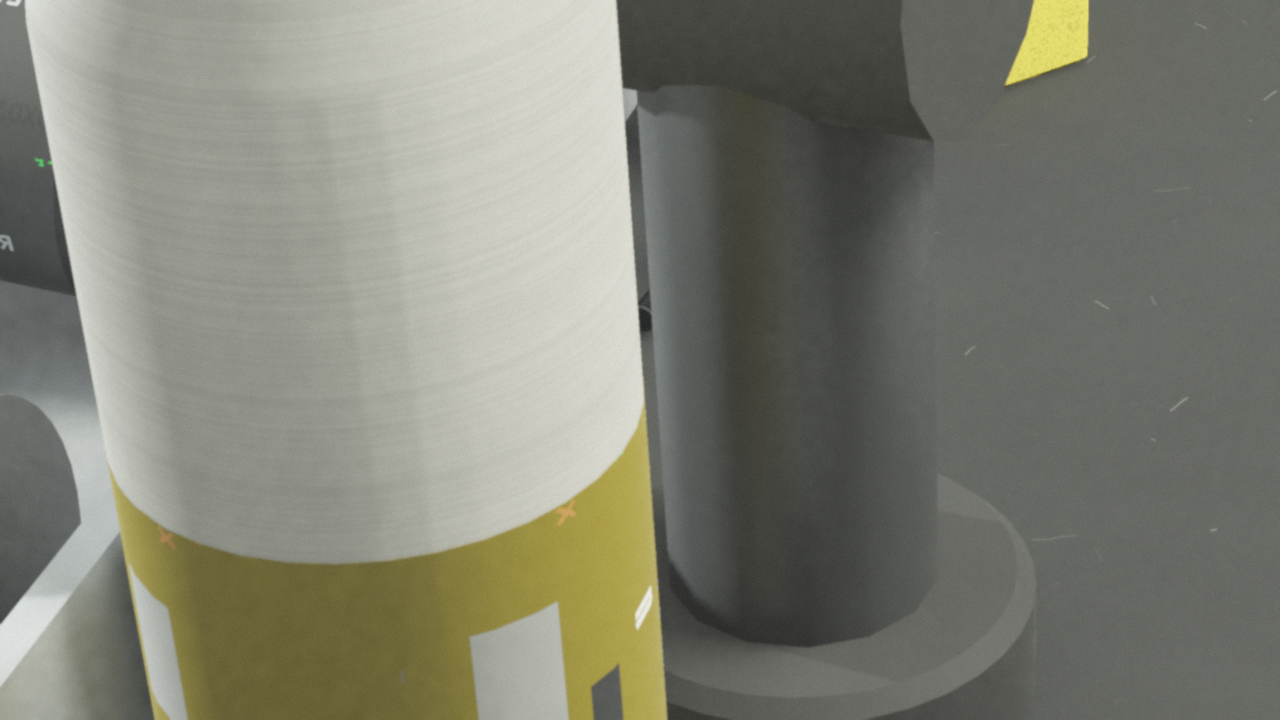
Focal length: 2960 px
Input: What's the depth of the spot at pixel (x=643, y=157) in this frame? A rough figure will do.
Output: 23 inches
Input: What's the depth of the spot at pixel (x=684, y=55) in this frame? A rough figure will do.
Output: 22 inches
Input: What's the depth of the spot at pixel (x=921, y=697) in this frame? A rough figure will do.
Output: 24 inches
Input: What's the depth of the spot at pixel (x=100, y=714) in this frame? A rough figure will do.
Output: 24 inches
Input: What's the depth of the spot at pixel (x=652, y=394) in this frame? A rough figure will do.
Output: 30 inches
Input: What's the depth of the spot at pixel (x=1253, y=125) in this frame? A rough figure will do.
Output: 35 inches
Input: What's the distance to the spot at pixel (x=763, y=452) from the camera position? A rough figure will do.
Output: 23 inches
